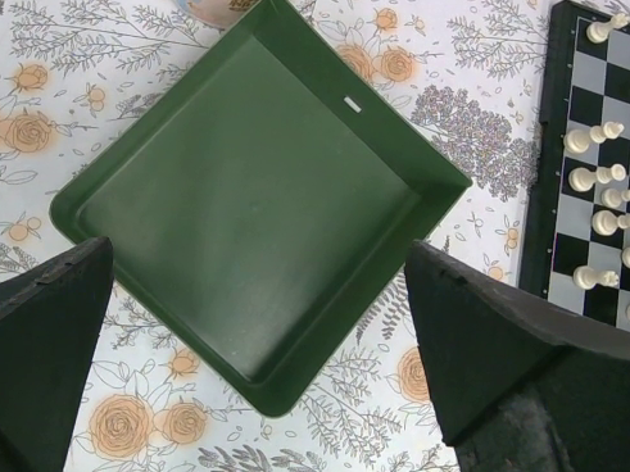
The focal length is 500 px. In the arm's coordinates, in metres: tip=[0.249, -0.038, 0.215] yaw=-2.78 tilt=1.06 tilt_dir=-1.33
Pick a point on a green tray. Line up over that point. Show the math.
Green tray: pixel (262, 204)
Spot straight below the gripper: (198, 262)
Error right in the image: about 0.044 m
Error up in the image: about 0.042 m
Image right, in the arm's axes = (cos(yaw), sin(yaw)) = (cos(-2.78), sin(-2.78)) = (-0.935, -0.354)
Image up, in the arm's axes = (-sin(yaw), cos(yaw)) = (0.354, -0.935)
Move = error right * image right + error up * image up = 0.044 * (-0.935, -0.354) + 0.042 * (0.354, -0.935) = (-0.026, -0.055) m
New position = tip + move = (0.249, -0.038) + (-0.026, -0.055) = (0.223, -0.093) m
Distance to move = sqrt((-0.026)^2 + (-0.055)^2) = 0.061 m
Lined up before moving (within 0.02 m)? 0.061 >= 0.02, so no
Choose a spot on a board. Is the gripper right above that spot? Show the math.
Board: pixel (592, 89)
Spot straight below the gripper: (198, 262)
Error right in the image: about 0.324 m
Error up in the image: about 0.149 m
Image right, in the arm's axes = (cos(yaw), sin(yaw)) = (cos(-2.78), sin(-2.78)) = (-0.935, -0.354)
Image up, in the arm's axes = (-sin(yaw), cos(yaw)) = (0.354, -0.935)
Move = error right * image right + error up * image up = 0.324 * (-0.935, -0.354) + 0.149 * (0.354, -0.935) = (-0.250, -0.254) m
New position = tip + move = (0.249, -0.038) + (-0.250, -0.254) = (-0.001, -0.292) m
Distance to move = sqrt((-0.250)^2 + (-0.254)^2) = 0.356 m
Lined up (within 0.02 m)? 0.356 >= 0.02, so no
